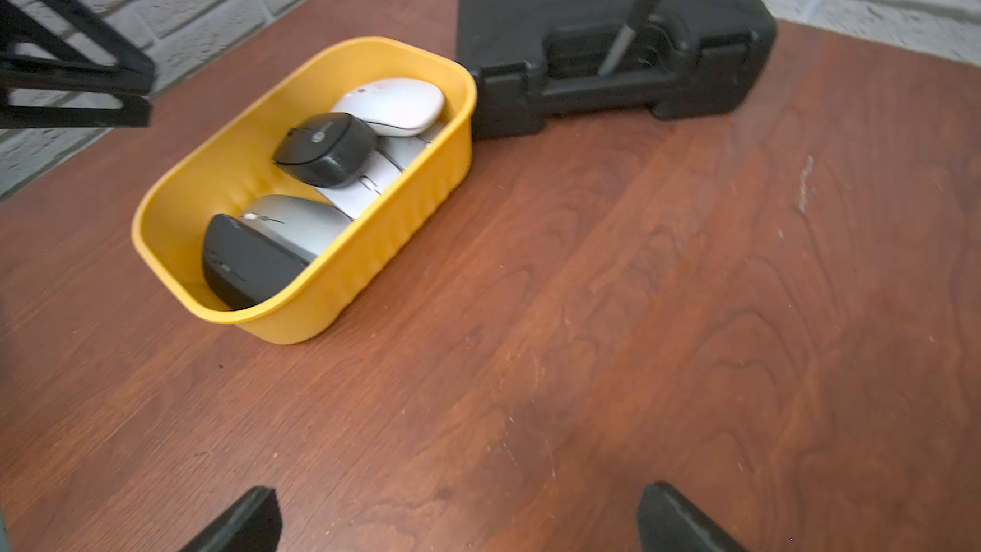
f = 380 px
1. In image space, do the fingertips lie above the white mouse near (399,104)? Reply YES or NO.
NO.
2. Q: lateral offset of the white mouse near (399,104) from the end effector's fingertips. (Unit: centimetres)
About 5.3 cm left.
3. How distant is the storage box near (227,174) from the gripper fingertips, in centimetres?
Close to 32.1 cm.
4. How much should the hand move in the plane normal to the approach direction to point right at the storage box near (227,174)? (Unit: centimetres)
Shift 19.4 cm left and 3.2 cm up.
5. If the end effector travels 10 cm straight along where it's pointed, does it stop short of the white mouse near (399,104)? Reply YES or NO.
YES
